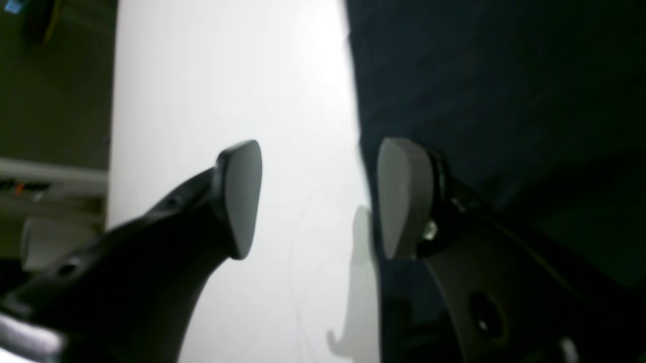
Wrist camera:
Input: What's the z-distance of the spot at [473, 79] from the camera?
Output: 17.2 cm
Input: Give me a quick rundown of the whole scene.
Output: Two gripper fingers with grey pads reach in from the bottom over a smooth white surface. Dark, soft-looking fabric covers the right side. Past the left edge of the surface it's dark and blurry.
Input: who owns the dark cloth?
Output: Can't tell from the photo who owns it.
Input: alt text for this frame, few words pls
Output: Open gripper above a white surface and dark fabric
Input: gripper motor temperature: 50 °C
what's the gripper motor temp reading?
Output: It reads 50 °C.
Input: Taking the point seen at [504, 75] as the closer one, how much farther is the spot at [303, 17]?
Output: 10.3 cm
